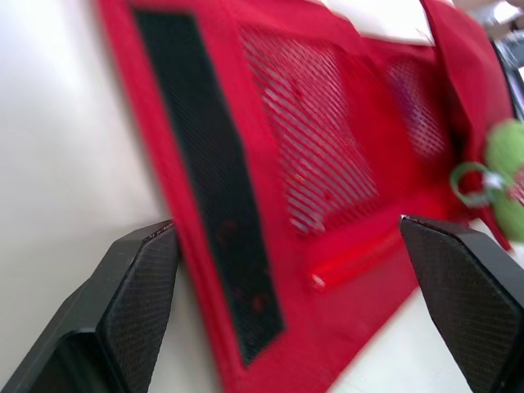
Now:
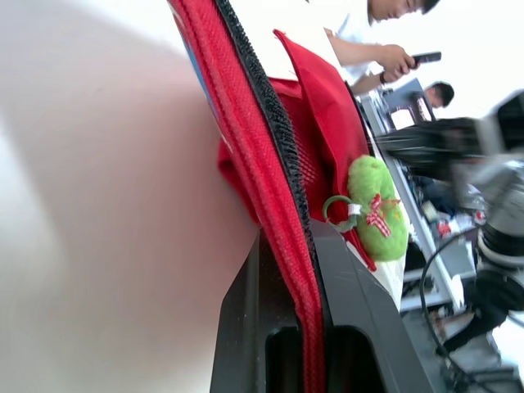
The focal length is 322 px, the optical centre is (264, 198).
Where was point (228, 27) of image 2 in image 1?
moved
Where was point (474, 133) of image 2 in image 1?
out of view
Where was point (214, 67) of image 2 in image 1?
moved
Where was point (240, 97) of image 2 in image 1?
moved
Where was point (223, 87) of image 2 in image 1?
moved
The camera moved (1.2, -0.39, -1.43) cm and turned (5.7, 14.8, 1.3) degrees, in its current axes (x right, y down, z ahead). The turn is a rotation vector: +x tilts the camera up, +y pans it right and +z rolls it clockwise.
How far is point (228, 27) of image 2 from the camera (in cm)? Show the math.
In image 1: it moved, so can't triangulate
Estimated depth: about 6.4 cm
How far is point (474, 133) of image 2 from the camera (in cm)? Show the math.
In image 1: out of view, so can't triangulate
Estimated depth: about 24.5 cm
